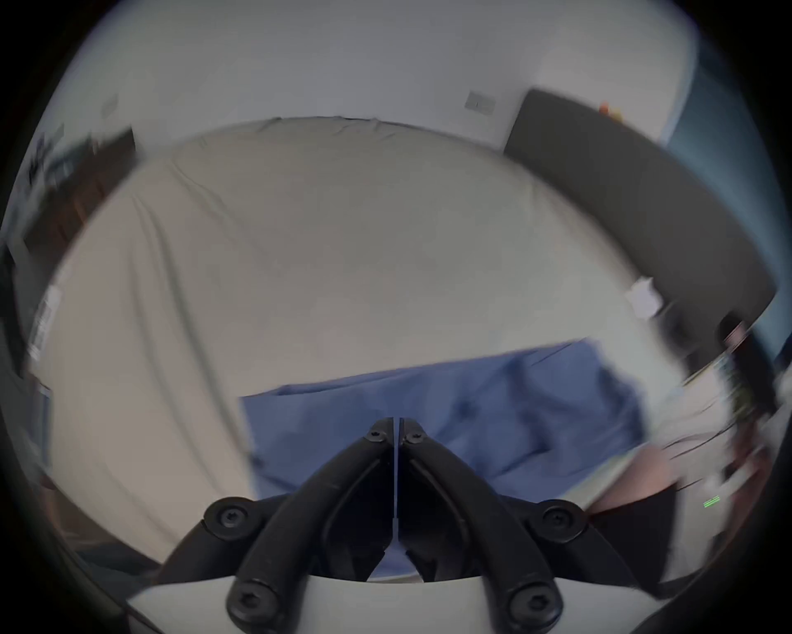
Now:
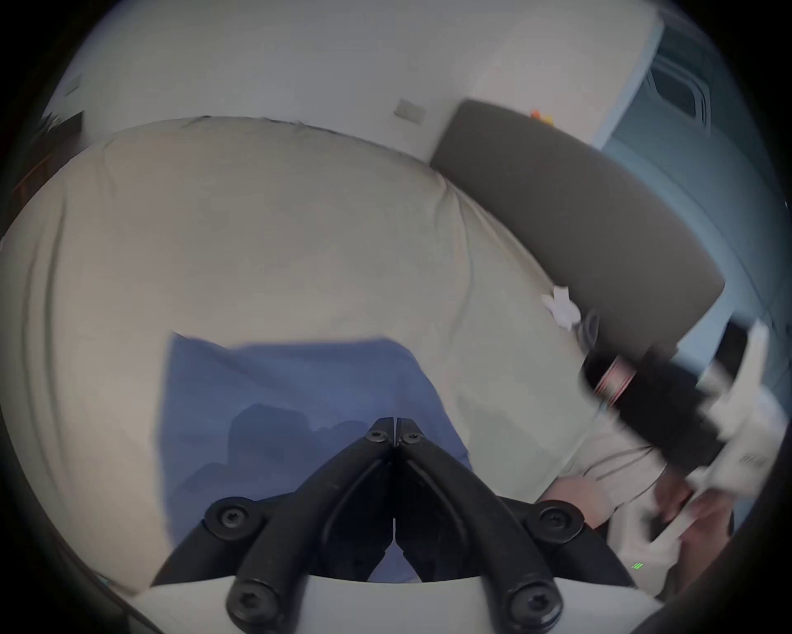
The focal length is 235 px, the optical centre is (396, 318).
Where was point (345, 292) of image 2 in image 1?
[509, 305]
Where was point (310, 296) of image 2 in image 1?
[488, 312]
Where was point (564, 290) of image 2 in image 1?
[648, 280]
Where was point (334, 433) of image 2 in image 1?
[528, 414]
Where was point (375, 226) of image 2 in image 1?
[504, 237]
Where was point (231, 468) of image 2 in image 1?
[470, 451]
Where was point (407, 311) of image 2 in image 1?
[550, 317]
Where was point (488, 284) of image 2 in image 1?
[593, 285]
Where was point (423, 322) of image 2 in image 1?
[561, 326]
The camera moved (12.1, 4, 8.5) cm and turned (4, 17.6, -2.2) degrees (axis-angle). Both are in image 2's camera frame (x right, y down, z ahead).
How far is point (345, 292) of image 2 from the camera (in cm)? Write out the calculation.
Match in image 1: (509, 305)
Lens distortion: too large to triangulate
Depth by eye ≈ 27.1 cm
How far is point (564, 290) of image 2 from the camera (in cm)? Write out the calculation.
Match in image 1: (648, 280)
Lens distortion: too large to triangulate
Depth by eye ≈ 63.6 cm
